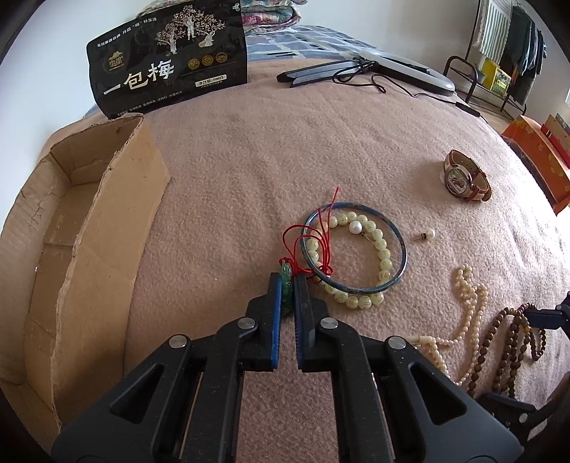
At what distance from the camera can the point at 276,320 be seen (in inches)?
3.15

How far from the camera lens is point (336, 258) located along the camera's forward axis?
12.9 centimetres

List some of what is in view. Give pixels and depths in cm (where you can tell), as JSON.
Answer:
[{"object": "box", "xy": [72, 227]}, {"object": "blue bangle", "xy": [355, 249]}, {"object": "green pendant", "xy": [286, 276], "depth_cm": 11.8}]

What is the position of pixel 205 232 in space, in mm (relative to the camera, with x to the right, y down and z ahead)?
(-54, 5, 139)

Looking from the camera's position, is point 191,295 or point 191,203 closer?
point 191,295

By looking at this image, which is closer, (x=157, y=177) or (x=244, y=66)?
(x=157, y=177)

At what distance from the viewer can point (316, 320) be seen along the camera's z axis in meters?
0.083

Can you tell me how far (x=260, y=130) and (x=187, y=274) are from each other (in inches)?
5.88

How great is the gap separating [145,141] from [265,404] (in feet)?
0.562

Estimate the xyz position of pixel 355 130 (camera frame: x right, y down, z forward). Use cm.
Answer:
(7.2, -9.8, 20.5)

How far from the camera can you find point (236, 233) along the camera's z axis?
0.453 ft

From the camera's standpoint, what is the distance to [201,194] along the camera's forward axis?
0.157m

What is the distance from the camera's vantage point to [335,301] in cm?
11.4

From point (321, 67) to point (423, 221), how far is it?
280 millimetres

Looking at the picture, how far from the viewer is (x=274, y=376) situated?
3.62 inches

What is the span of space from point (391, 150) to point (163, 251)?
8.43 inches

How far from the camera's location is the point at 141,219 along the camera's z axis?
0.405 feet

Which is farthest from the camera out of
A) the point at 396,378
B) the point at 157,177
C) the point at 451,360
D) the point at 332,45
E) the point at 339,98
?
the point at 332,45
